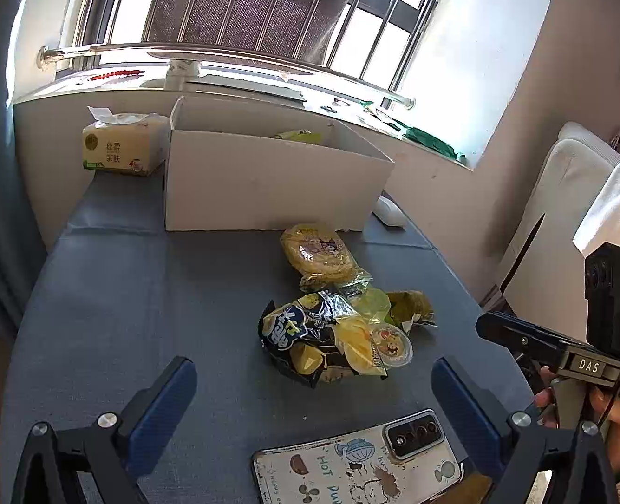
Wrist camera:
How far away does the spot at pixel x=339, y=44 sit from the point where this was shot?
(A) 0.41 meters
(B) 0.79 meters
(B) 0.79 meters
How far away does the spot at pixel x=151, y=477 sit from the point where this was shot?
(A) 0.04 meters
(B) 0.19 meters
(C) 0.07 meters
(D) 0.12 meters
(D) 0.12 meters
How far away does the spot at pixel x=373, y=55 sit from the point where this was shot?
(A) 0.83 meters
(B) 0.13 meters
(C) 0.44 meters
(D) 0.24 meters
(A) 0.83 meters
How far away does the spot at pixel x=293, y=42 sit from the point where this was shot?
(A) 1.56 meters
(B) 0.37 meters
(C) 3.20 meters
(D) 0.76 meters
(D) 0.76 meters
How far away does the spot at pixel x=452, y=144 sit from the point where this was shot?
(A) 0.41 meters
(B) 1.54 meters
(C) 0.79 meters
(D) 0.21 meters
(C) 0.79 meters
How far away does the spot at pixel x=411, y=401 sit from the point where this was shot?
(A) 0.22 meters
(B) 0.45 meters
(A) 0.22 meters
